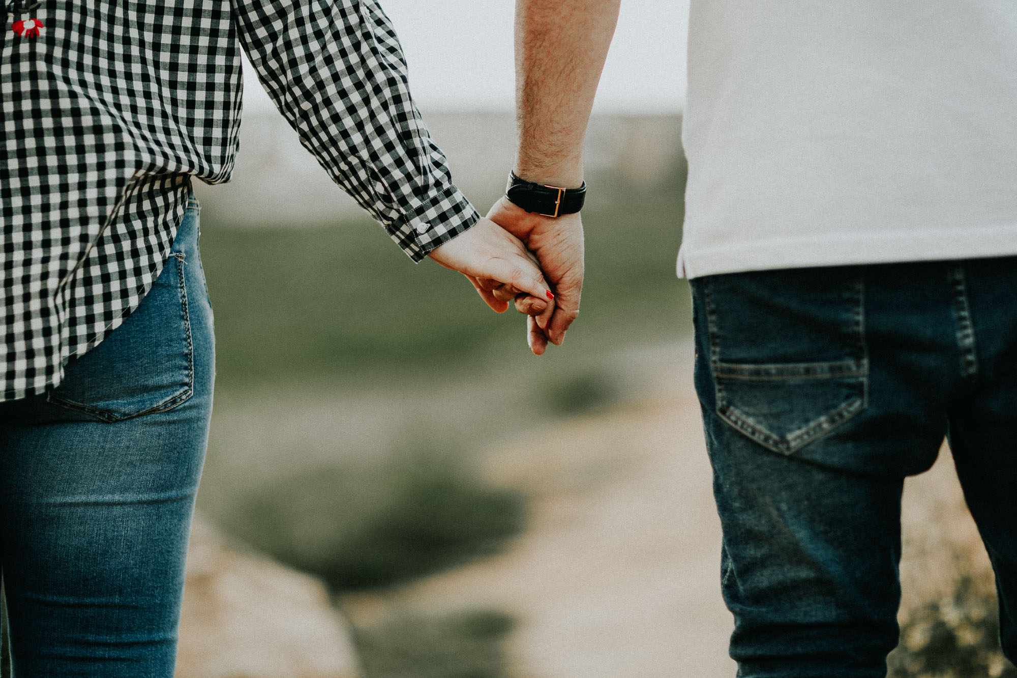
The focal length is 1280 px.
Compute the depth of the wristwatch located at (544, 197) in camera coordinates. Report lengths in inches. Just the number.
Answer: 50.2
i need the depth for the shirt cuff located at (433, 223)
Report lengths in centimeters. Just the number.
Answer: 117.6
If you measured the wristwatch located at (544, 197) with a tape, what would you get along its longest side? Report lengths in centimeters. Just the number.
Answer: 7.7
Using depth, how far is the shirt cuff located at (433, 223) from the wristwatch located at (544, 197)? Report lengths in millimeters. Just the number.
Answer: 148
